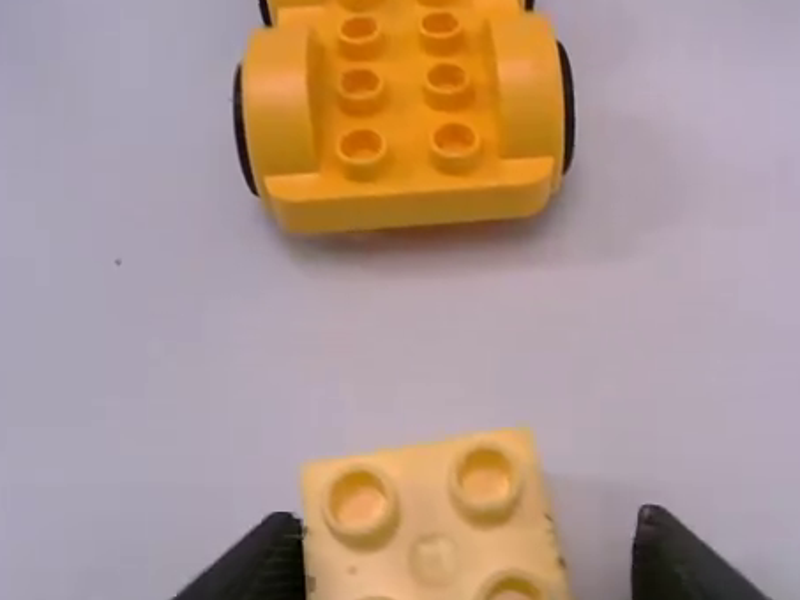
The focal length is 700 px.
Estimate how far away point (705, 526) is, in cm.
10.7
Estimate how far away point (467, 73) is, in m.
0.129
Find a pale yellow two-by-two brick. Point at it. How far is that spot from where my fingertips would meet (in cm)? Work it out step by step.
Where the fingertips would meet: pixel (466, 548), depth ≈ 9.5 cm
Pale yellow two-by-two brick: pixel (433, 586), depth ≈ 8.3 cm
Ahead = object depth − fingertip depth = 8.3 − 9.5 = -1.2 cm
Right of the fingertips ≈ -0.4 cm
Down from the fingertips ≈ 0.0 cm
Distance = √(ahead² + right² + down²) = √((-1.2)² + (-0.4)² + 0.0²) = 1.3 cm
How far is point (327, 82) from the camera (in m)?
0.130
